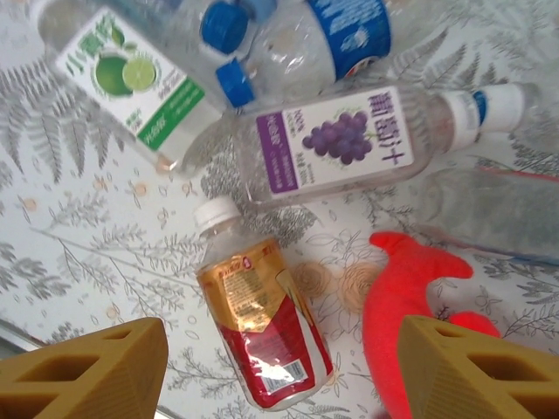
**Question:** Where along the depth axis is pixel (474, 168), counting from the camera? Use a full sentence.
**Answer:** Seen from the camera, pixel (474, 168) lies at a depth of 0.212 m.

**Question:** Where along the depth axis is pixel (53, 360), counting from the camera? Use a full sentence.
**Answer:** Seen from the camera, pixel (53, 360) lies at a depth of 0.070 m.

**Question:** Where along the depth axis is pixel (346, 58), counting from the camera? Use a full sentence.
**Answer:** Seen from the camera, pixel (346, 58) lies at a depth of 0.219 m.

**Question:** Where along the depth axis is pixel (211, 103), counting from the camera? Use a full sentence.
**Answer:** Seen from the camera, pixel (211, 103) lies at a depth of 0.227 m.

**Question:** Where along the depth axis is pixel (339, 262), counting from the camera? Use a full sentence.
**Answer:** Seen from the camera, pixel (339, 262) lies at a depth of 0.257 m.

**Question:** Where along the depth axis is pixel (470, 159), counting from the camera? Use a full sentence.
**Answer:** Seen from the camera, pixel (470, 159) lies at a depth of 0.256 m.

